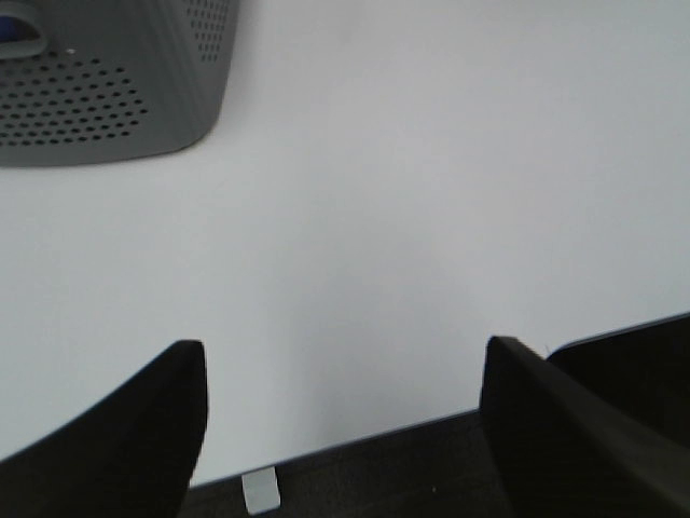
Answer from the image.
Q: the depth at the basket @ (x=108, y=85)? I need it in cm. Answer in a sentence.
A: The basket @ (x=108, y=85) lies at roughly 34.8 cm from the camera.
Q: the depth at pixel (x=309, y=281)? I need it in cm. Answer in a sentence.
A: Pixel (x=309, y=281) lies at roughly 37.6 cm from the camera.
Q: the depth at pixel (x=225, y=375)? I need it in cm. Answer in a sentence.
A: Pixel (x=225, y=375) lies at roughly 34.9 cm from the camera.
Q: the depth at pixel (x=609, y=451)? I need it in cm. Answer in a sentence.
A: Pixel (x=609, y=451) lies at roughly 7.4 cm from the camera.
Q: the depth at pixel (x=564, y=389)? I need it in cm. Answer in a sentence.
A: Pixel (x=564, y=389) lies at roughly 9.3 cm from the camera.
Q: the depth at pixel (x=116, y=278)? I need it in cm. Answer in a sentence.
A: Pixel (x=116, y=278) lies at roughly 38.3 cm from the camera.
